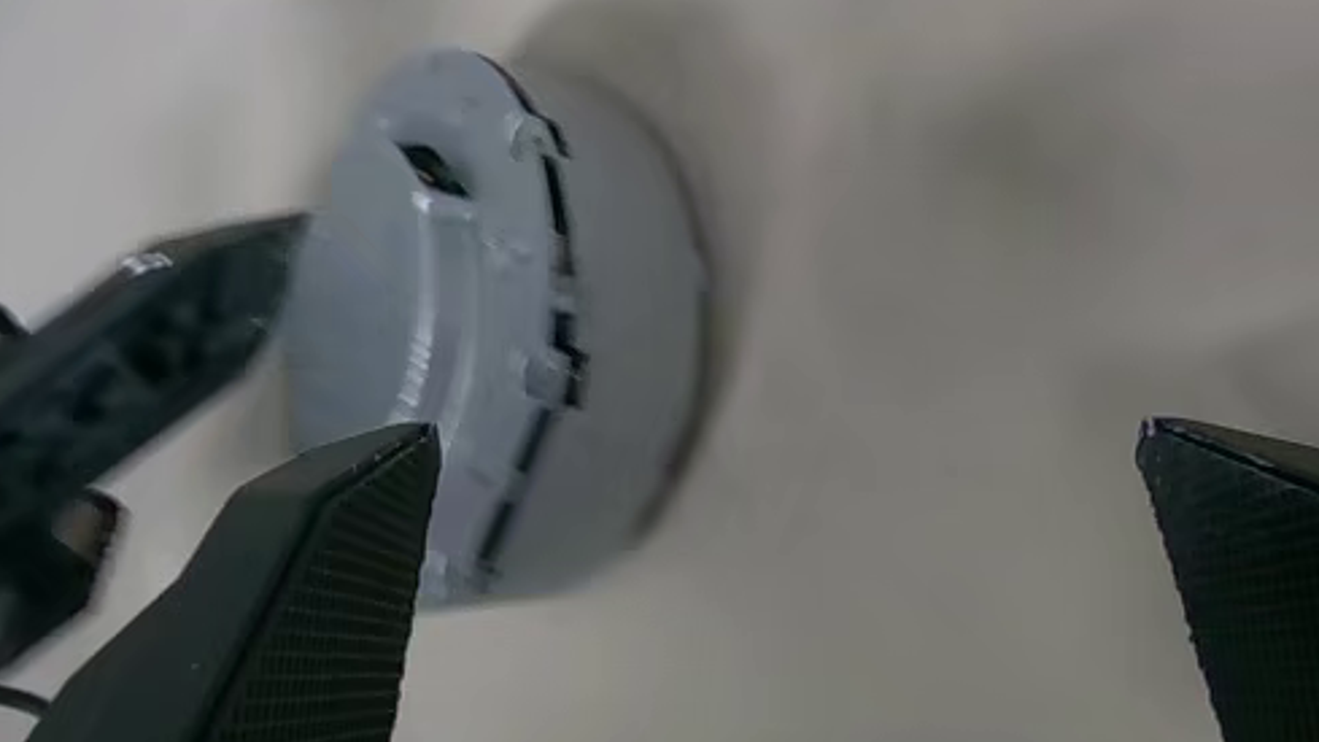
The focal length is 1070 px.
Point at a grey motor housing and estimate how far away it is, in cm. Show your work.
Pixel: (500, 273)
Endpoints: (496, 63), (496, 594)
Size in pixels = 594 - 63 = 531 px
True size ≈ 7.8 cm
Depth = focal length × true size / size in pixels = 1070 × 7.8 / 531 = 15.7 cm
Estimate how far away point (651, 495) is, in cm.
17.7
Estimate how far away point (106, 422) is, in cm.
18.5
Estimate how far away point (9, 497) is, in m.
0.18
